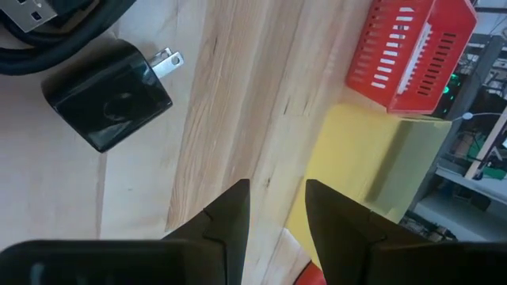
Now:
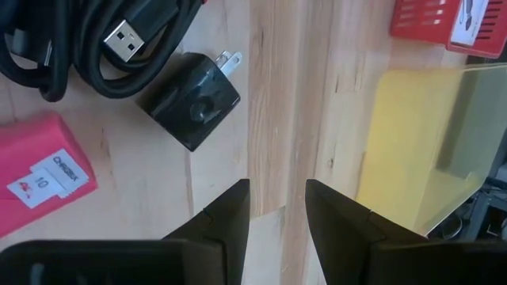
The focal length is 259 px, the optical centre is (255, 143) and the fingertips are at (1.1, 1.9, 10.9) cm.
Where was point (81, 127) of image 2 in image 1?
out of view
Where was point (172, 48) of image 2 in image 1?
[99, 29]
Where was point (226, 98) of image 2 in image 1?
[154, 99]
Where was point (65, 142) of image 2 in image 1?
out of view
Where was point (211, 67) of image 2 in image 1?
[140, 62]
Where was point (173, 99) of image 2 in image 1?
[84, 89]
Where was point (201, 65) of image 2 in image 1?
[128, 57]
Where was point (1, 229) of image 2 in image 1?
out of view
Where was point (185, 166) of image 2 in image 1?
[99, 166]
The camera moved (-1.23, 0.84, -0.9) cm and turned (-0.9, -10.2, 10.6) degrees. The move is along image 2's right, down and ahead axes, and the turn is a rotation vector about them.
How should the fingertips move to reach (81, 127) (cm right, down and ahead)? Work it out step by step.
Match in image 1: out of view, so can't triangulate
Depth by eye: about 12.3 cm
Right of the camera = (x - centre x) * depth / focal length = (81 - 255) * 12.3 / 259 = -8.3 cm
Down from the camera = (y - centre y) * depth / focal length = (127 - 143) * 12.3 / 259 = -0.8 cm
Offset = (right, down, depth) - fingertips = (-8.3, -0.8, 12.3) - (1.1, 1.9, 10.9) = (-9.4, -2.7, 1.4) cm
Between the fingers? no
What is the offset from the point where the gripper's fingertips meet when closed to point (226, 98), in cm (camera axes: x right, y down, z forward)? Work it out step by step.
Match in image 1: (154, 99)
Lens distortion: small
With the camera's turn undone = (154, 99) rotated by (0.9, 10.2, -10.6) degrees = (198, 112)
Shift in x = 198 - 226 = -28 px
Pixels from centre = 198 - 255 = -57 px
Depth = (focal length * move right - pixels from centre * move ahead) / shift = (259 * (-1.23) - (-57) * (-0.9)) / (-28) = (-318.57 - 51.3) / (-28) = -369.87 / (-28) = 13.2 cm
Right of the camera = (x - centre x) * depth / focal length = (226 - 255) * 13.2 / 259 = -1.5 cm
Down from the camera = (y - centre y) * depth / focal length = (98 - 143) * 13.2 / 259 = -2.3 cm
Offset = (right, down, depth) - fingertips = (-1.5, -2.3, 13.2) - (1.1, 1.9, 10.9) = (-2.6, -4.2, 2.3) cm
Between the fingers? no
